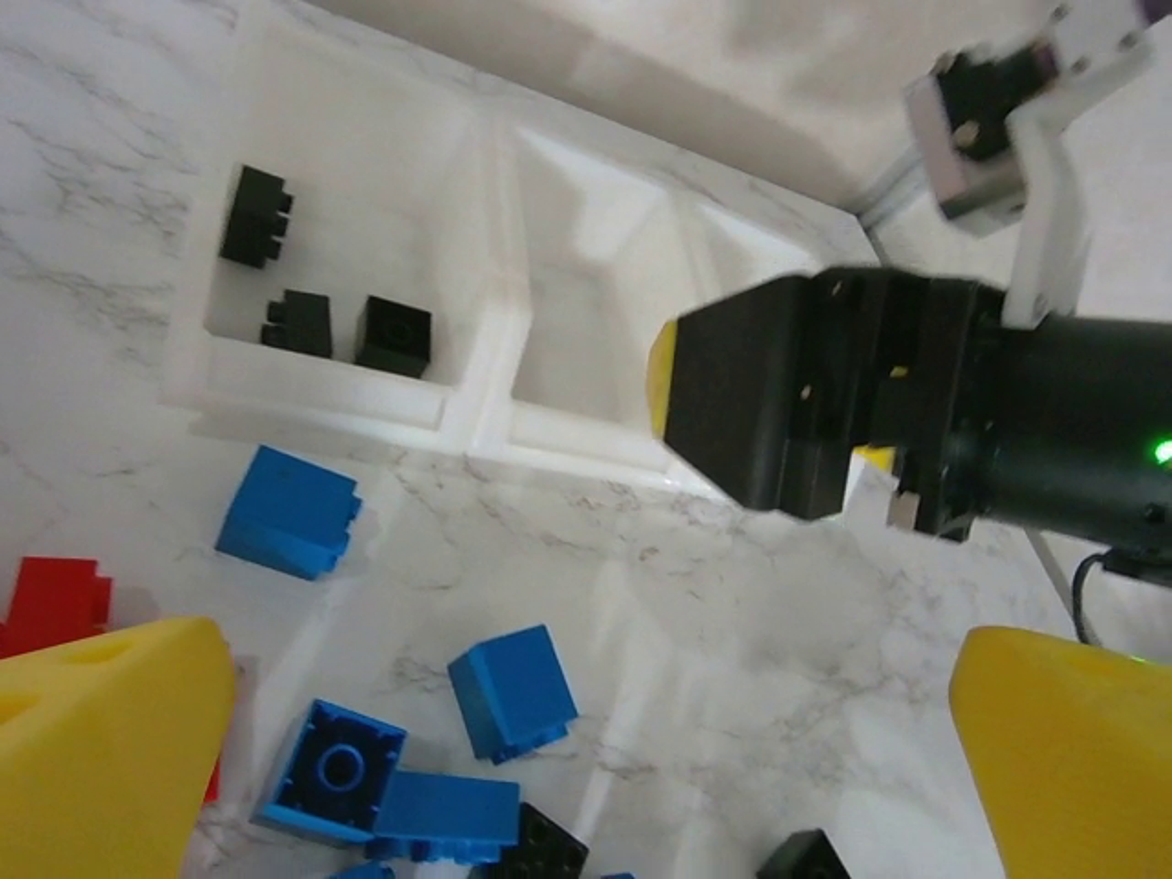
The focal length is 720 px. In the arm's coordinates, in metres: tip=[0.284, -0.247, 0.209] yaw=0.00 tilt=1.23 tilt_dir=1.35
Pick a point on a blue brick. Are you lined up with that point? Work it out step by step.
Blue brick: pixel (326, 786)
Where the gripper would land if lowered straight down: (299, 825)
Offset right in the picture ~ 0.004 m
Offset up in the picture ~ 0.010 m
Picture right, in the arm's axes = (cos(yaw), sin(yaw)) = (cos(0.00), sin(0.00)) = (1.000, 0.000)
Picture up, in the arm's axes = (-sin(yaw), cos(yaw)) = (0.000, 1.000)
Move = offset right * picture right + offset up * picture up = 0.004 * (1.000, 0.000) + 0.010 * (0.000, 1.000) = (0.004, 0.010) m
New position = tip + move = (0.284, -0.247) + (0.004, 0.010) = (0.288, -0.237) m
Distance to move = sqrt(0.004**2 + 0.010**2) = 0.011 m
Lined up (within 0.02 m)? 0.011 < 0.02, so yes
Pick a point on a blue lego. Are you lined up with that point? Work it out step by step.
Blue lego: pixel (295, 508)
Where the gripper would land if lowered straight down: (299, 825)
Offset right in the picture ~ -0.026 m
Offset up in the picture ~ 0.101 m
Picture right, in the arm's axes = (cos(yaw), sin(yaw)) = (cos(0.00), sin(0.00)) = (1.000, 0.000)
Picture up, in the arm's axes = (-sin(yaw), cos(yaw)) = (0.000, 1.000)
Move = offset right * picture right + offset up * picture up = -0.026 * (1.000, 0.000) + 0.101 * (0.000, 1.000) = (-0.026, 0.101) m
New position = tip + move = (0.284, -0.247) + (-0.026, 0.101) = (0.258, -0.146) m
Distance to move = sqrt((-0.026)**2 + 0.101**2) = 0.104 m
Lined up (within 0.02 m)? 0.104 >= 0.02, so no
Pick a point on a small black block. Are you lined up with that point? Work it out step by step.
Small black block: pixel (392, 328)
Where the gripper would land if lowered straight down: (299, 825)
Offset right in the picture ~ -0.007 m, ignoring height (the point only appears right of the landing spot because of the viewpoint)
Offset up in the picture ~ 0.207 m
Picture right, in the arm's axes = (cos(yaw), sin(yaw)) = (cos(0.00), sin(0.00)) = (1.000, 0.000)
Picture up, in the arm's axes = (-sin(yaw), cos(yaw)) = (0.000, 1.000)
Move = offset right * picture right + offset up * picture up = -0.007 * (1.000, 0.000) + 0.207 * (0.000, 1.000) = (-0.007, 0.207) m
New position = tip + move = (0.284, -0.247) + (-0.007, 0.207) = (0.277, -0.040) m
Distance to move = sqrt((-0.007)**2 + 0.207**2) = 0.207 m
Lined up (within 0.02 m)? 0.207 >= 0.02, so no
